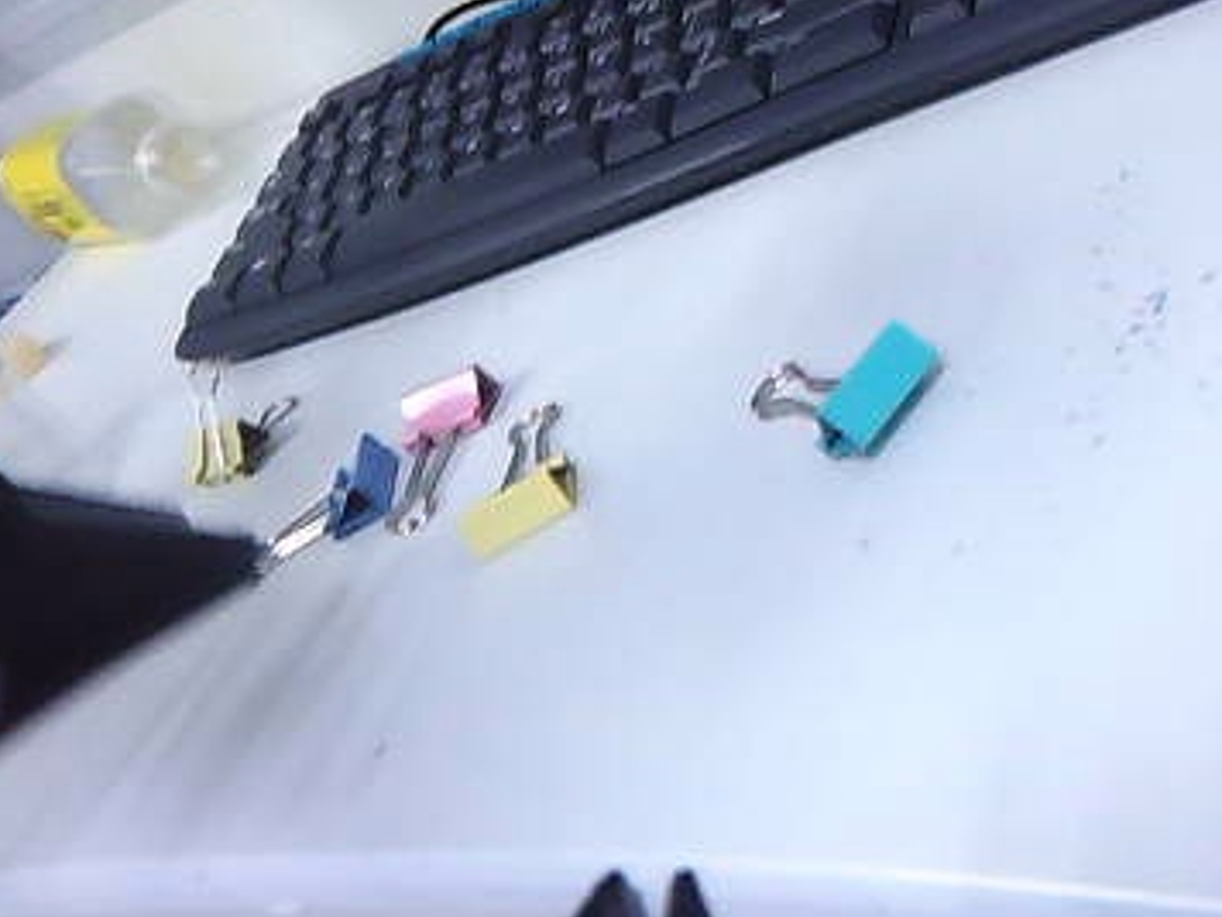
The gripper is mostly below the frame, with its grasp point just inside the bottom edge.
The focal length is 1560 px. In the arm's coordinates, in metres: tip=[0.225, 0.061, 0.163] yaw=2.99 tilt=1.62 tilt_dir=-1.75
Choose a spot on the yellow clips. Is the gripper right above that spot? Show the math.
Yellow clips: pixel (228, 444)
Spot straight below the gripper: below the picture
Offset right in the picture ~ -0.237 m
Offset up in the picture ~ 0.317 m
Picture right, in the arm's axes = (cos(yaw), sin(yaw)) = (cos(2.99), sin(2.99)) = (-0.989, 0.151)
Picture up, in the arm's axes = (-sin(yaw), cos(yaw)) = (-0.151, -0.989)
Move = offset right * picture right + offset up * picture up = -0.237 * (-0.989, 0.151) + 0.317 * (-0.151, -0.989) = (0.187, -0.349) m
Goal = tip + move = (0.225, 0.061) + (0.187, -0.349) = (0.412, -0.288) m
Distance to move = sqrt(0.187**2 + (-0.349)**2) = 0.396 m
Lined up (within 0.02 m)? 0.396 >= 0.02, so no
